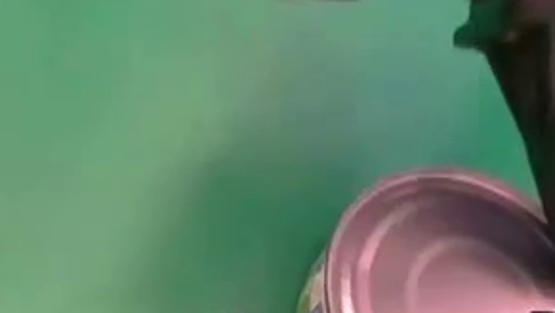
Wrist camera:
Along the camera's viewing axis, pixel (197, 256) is 0.175 meters out.
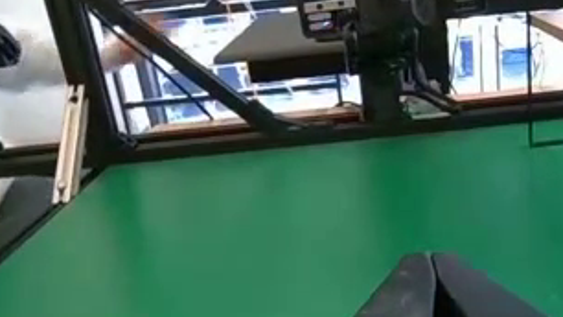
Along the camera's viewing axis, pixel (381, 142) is 0.747 meters out.
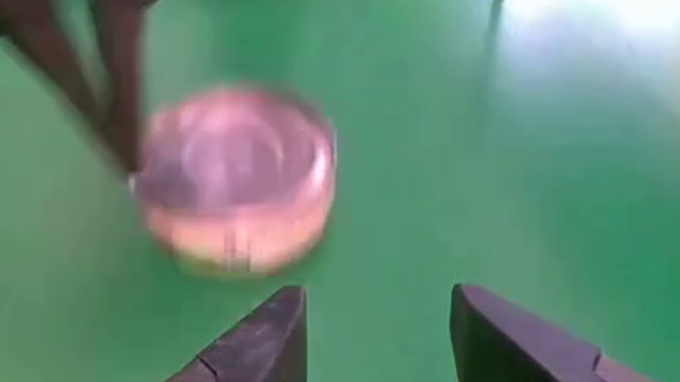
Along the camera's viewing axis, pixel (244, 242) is 0.224 meters out.
